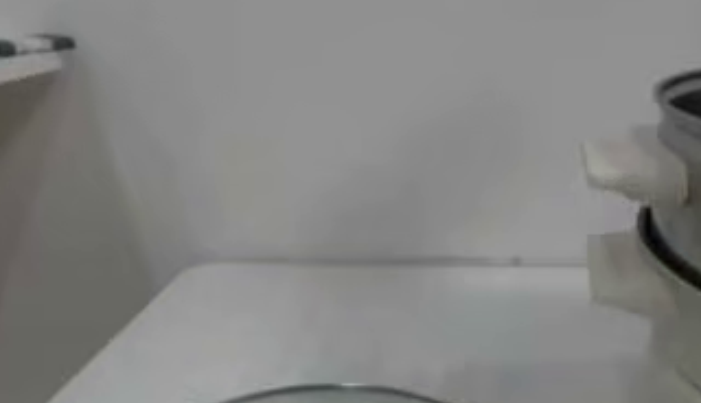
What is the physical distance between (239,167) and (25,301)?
300 mm

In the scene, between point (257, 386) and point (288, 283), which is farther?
point (288, 283)

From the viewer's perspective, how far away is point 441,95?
66.8 cm

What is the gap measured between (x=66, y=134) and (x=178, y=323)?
0.806 feet

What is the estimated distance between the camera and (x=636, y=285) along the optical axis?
336mm

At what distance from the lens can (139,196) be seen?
768 mm

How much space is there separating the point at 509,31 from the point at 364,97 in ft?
0.48

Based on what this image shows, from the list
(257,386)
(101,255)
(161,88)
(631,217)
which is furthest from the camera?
(101,255)

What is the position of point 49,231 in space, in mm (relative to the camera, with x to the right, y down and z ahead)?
(-306, 33, 802)

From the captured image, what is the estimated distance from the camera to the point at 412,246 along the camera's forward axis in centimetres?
72.1

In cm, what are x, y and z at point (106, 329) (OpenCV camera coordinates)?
(-26.2, 14.1, 82.6)

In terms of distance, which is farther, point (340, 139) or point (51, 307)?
point (51, 307)

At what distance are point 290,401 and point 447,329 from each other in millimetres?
153

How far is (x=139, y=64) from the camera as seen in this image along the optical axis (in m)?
0.72

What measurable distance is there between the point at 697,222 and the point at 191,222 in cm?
55.9

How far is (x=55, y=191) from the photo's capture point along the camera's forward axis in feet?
2.58

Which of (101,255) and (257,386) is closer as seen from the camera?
(257,386)

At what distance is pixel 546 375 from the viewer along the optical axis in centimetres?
50.7

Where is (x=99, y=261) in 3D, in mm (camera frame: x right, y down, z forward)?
(-258, 65, 802)

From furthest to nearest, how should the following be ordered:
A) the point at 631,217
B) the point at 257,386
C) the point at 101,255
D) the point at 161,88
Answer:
the point at 101,255
the point at 161,88
the point at 631,217
the point at 257,386

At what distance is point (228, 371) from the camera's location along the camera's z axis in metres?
0.55

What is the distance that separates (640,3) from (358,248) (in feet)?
1.15

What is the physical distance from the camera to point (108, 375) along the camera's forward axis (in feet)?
1.84
